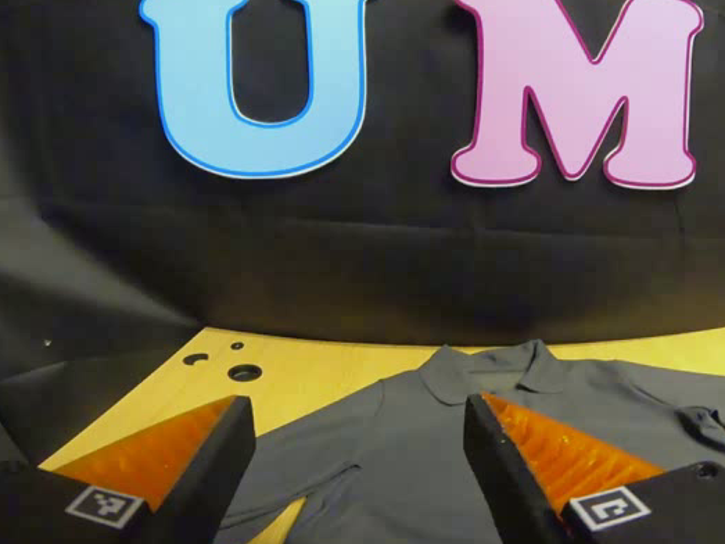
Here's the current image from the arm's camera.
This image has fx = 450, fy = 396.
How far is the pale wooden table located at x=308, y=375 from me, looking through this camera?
about 24.2 in
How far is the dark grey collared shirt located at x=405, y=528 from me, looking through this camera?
about 13.6 in
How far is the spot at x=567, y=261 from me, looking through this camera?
about 23.0 in
